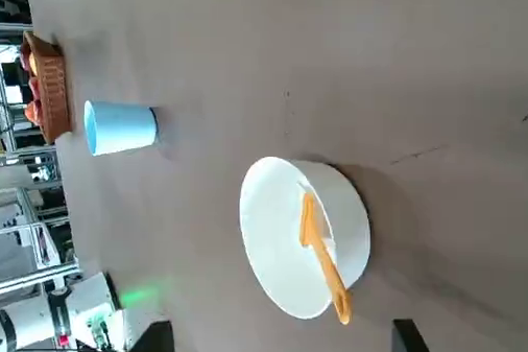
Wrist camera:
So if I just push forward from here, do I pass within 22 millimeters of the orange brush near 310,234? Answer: Yes
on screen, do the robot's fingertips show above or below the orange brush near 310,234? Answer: The robot's fingertips appear below the orange brush near 310,234 in the 2D image.
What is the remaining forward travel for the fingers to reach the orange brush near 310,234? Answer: 15.1 centimeters ahead.
